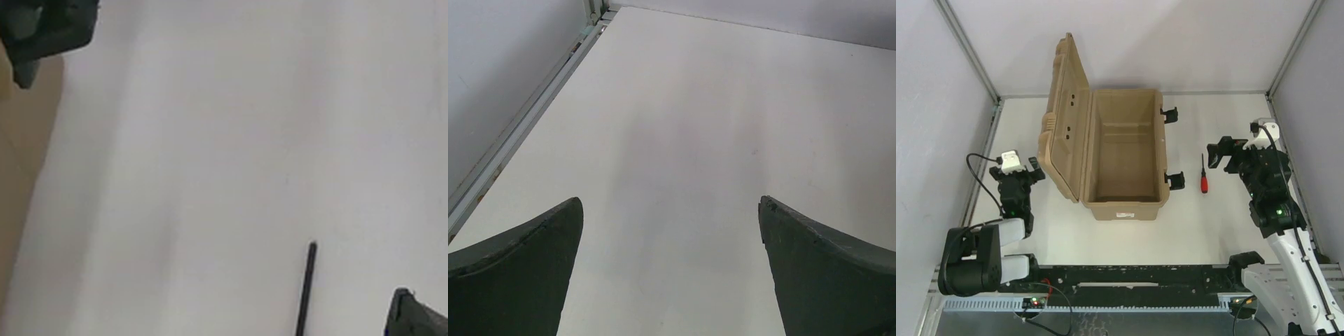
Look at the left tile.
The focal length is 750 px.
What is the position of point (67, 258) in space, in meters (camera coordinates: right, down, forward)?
(-0.100, 0.058, 0.469)

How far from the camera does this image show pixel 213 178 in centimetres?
48.7

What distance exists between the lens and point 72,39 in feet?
1.235

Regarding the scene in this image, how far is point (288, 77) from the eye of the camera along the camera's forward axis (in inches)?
20.65

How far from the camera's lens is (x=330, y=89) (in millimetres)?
514

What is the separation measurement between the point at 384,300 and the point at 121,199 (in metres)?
0.178

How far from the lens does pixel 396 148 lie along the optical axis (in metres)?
0.481

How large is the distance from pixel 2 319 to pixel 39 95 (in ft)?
0.485

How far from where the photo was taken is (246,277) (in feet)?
1.460

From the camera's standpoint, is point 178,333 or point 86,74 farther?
point 86,74

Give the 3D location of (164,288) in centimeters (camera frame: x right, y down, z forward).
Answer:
(-3.6, 7.3, 44.9)

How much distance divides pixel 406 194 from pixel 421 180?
0.013 meters

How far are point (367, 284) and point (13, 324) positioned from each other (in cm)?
21.3

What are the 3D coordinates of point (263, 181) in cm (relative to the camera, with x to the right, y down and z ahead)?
(2.4, 1.0, 48.1)

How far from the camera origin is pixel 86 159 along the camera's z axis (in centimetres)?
51.0

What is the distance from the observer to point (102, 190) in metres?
0.494

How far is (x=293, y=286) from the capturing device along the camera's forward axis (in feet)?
1.439

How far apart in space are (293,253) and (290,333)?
0.167 feet

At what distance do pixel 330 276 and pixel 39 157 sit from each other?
210 mm
